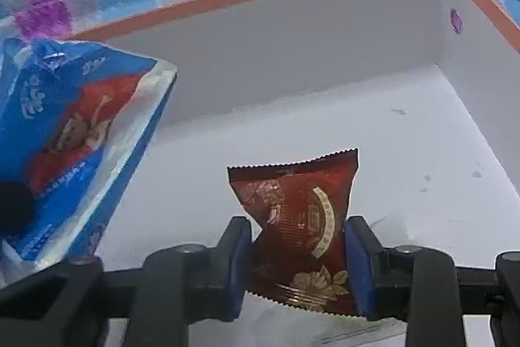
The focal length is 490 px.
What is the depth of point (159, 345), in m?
0.068
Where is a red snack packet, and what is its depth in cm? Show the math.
Position in the image: (299, 204)
Opposite edges: (293, 164), (293, 305)
Size in pixels = 305 − 164 = 141 px
Physical size ≈ 5.0 cm
Distance from the camera = focal length × physical size ÷ size in pixels = 490 × 5.0 ÷ 141 = 17.4 cm
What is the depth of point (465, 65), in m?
0.364
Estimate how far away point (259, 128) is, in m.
0.411
